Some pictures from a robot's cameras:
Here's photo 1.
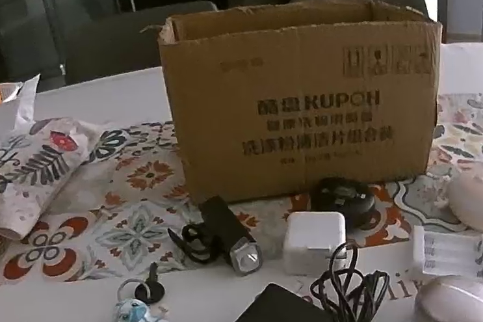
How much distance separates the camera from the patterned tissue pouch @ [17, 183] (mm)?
363 millimetres
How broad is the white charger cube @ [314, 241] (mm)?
40 millimetres
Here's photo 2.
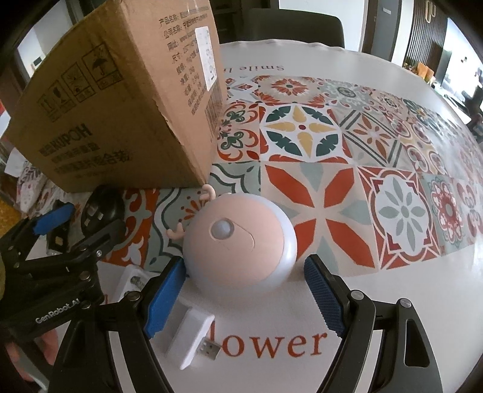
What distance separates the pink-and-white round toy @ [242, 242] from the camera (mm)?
97 millimetres
